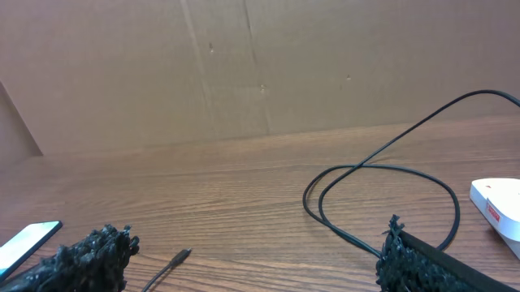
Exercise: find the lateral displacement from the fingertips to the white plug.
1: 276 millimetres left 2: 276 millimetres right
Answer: 2
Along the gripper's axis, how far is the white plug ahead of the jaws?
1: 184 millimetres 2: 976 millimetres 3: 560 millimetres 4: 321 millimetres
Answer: 1
